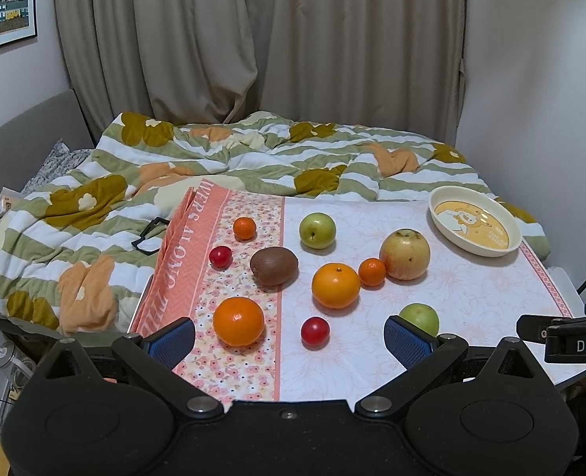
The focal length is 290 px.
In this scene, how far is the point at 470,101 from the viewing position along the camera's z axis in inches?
47.32

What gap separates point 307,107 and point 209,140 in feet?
2.126

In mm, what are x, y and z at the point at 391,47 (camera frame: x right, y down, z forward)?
(507, -992, 1232)

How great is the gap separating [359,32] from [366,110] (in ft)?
1.476

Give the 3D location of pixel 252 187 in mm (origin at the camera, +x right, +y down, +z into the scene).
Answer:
(-126, -156, 903)

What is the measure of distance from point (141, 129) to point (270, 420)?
1.252 m

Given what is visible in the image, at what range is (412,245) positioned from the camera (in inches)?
14.32

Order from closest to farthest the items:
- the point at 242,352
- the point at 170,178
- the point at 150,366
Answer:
the point at 150,366 → the point at 242,352 → the point at 170,178

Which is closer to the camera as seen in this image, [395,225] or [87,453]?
[87,453]

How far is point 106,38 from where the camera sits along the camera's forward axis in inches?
40.96

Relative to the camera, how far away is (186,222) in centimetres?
48.3

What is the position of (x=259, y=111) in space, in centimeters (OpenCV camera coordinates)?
(-17.6, -66.5, 144.4)

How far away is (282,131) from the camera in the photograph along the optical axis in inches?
49.35

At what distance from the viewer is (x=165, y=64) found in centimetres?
117.9

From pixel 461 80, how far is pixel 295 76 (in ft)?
2.903

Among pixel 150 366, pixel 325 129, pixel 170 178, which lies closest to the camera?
pixel 150 366

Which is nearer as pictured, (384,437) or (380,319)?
(384,437)

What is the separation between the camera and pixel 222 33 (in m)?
1.104

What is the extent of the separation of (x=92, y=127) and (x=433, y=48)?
6.420 ft

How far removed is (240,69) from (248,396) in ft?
4.505

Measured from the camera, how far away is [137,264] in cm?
67.4

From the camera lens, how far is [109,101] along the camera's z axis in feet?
4.236

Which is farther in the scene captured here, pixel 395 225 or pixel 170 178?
pixel 170 178
